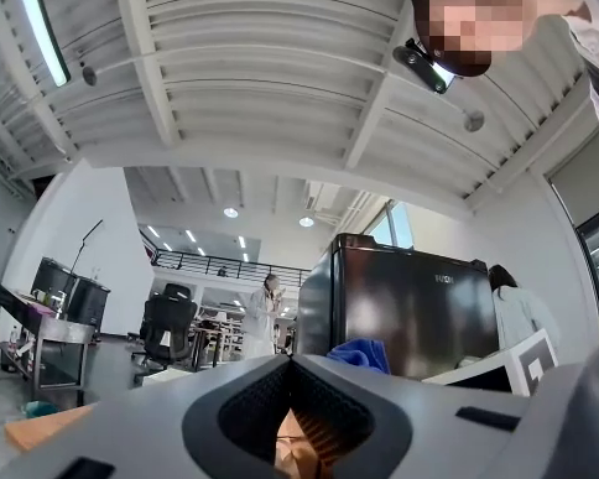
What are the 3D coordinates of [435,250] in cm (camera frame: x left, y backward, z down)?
(-230.4, -280.9, 13.7)

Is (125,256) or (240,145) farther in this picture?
(125,256)

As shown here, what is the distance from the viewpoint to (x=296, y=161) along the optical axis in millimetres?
1886

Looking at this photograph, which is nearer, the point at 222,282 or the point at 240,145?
the point at 240,145

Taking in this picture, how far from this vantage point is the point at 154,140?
1.743 metres

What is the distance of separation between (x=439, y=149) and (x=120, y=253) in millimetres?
5899

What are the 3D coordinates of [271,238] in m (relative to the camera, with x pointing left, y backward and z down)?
(0.964, -6.426, -0.052)

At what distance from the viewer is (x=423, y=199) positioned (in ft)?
6.869

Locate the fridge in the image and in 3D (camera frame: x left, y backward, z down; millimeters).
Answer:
(391, 316), at (-145, -259, 116)

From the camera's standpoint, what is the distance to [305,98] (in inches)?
60.00

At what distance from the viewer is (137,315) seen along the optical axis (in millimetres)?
3966

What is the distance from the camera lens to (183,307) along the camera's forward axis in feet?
5.642

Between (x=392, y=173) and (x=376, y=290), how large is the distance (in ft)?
7.225

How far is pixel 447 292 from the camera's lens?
0.291 m

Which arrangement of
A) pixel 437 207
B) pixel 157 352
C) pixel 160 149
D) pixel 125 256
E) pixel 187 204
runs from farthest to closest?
1. pixel 187 204
2. pixel 125 256
3. pixel 437 207
4. pixel 160 149
5. pixel 157 352

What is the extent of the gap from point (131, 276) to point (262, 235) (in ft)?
13.687

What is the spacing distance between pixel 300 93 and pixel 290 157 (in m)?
0.625

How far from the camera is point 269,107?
5.256 ft
